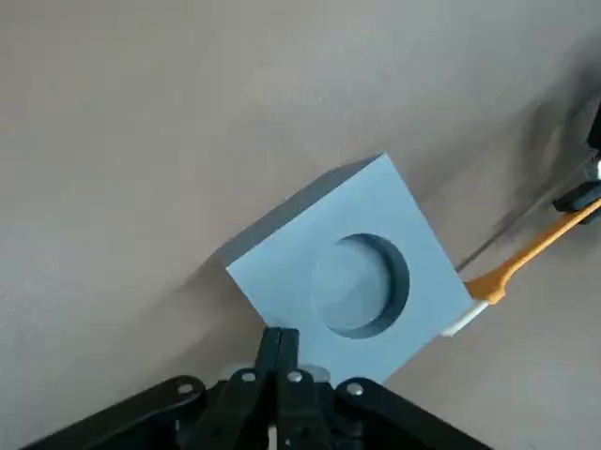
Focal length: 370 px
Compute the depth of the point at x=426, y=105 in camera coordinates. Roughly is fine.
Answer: 10 inches
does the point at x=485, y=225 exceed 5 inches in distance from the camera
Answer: yes
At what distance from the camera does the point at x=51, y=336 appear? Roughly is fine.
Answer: 8 inches
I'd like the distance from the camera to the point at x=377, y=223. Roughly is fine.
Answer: 7 inches
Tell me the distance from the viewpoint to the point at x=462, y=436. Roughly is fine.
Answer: 3 inches
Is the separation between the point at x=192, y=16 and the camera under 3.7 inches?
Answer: no
